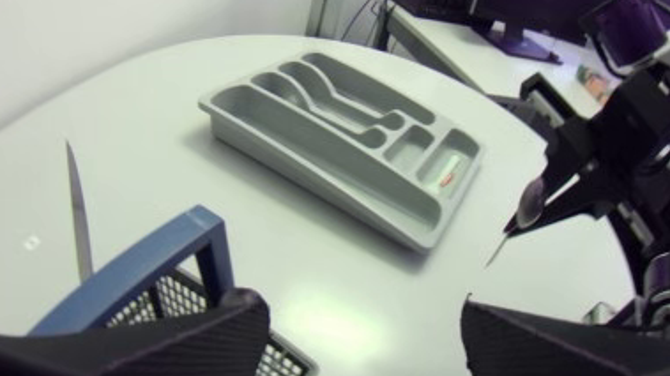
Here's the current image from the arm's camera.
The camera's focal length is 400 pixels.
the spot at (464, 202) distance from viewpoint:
55 cm
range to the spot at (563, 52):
146 cm
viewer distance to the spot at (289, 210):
48 cm
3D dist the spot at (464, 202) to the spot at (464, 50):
71 cm
